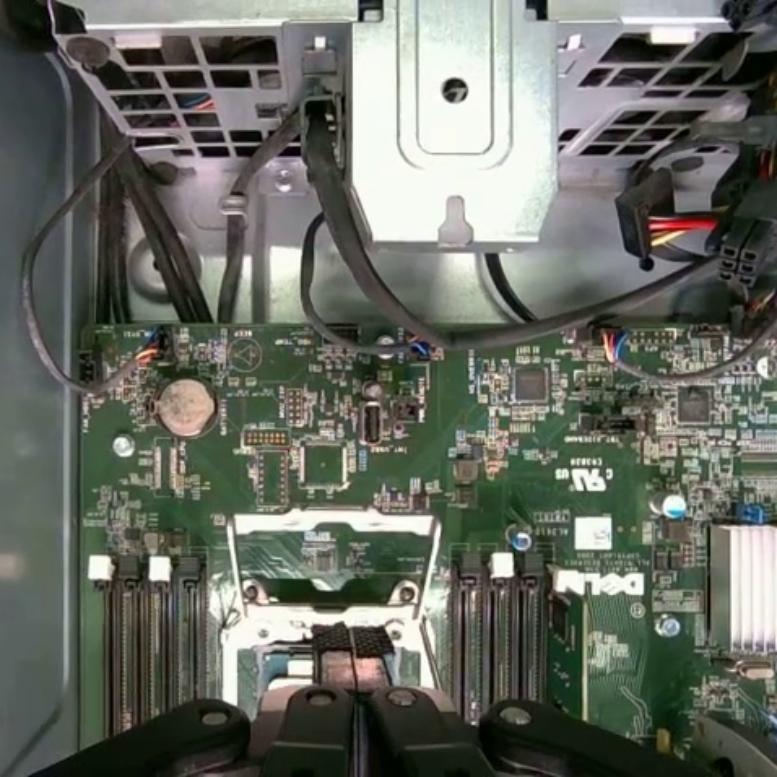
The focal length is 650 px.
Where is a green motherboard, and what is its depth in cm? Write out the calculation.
Position in the image: (530, 499)
Edge pixels: (82, 531), (709, 547)
Apparent size = √((709 − 82)² + (547 − 531)²) = 627 px
Real size ≈ 22.6 cm
Distance = focal length × real size ÷ apparent size = 650 × 22.6 ÷ 627 = 23.4 cm
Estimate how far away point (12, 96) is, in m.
0.19
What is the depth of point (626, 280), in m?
0.24
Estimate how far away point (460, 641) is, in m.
0.23
